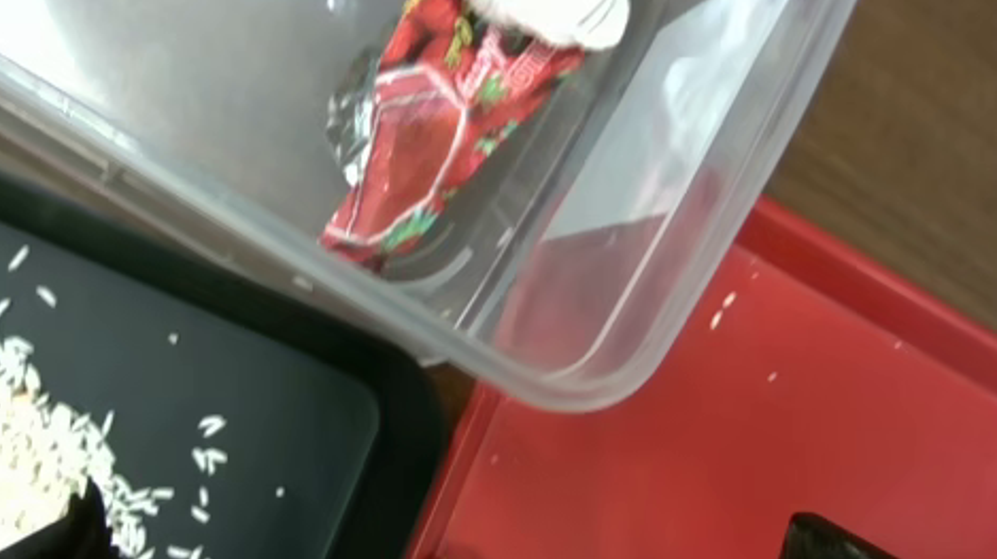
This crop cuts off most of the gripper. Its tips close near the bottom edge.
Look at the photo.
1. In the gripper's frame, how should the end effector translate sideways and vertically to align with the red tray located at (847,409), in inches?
6.0in to the right, 3.0in down
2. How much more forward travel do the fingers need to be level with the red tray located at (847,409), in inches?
5.8in
